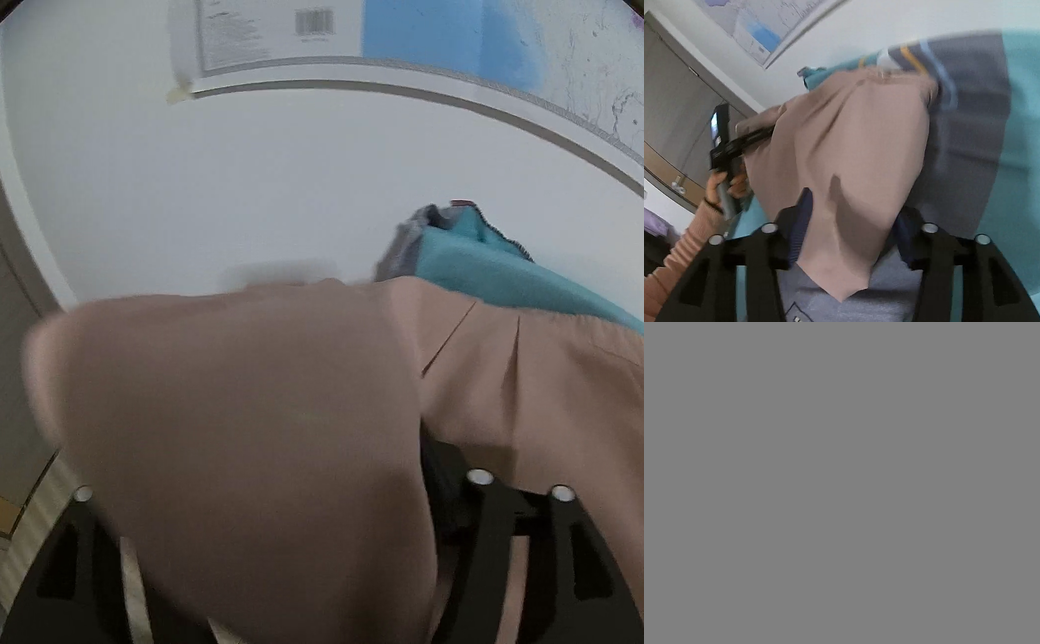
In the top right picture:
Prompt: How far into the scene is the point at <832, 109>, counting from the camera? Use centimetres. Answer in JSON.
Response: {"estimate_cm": 19.5}

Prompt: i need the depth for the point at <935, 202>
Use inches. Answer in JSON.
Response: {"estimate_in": 5.1}

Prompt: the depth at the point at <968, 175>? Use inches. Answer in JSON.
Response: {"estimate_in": 4.7}

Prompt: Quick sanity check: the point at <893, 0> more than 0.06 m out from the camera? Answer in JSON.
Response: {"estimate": true}

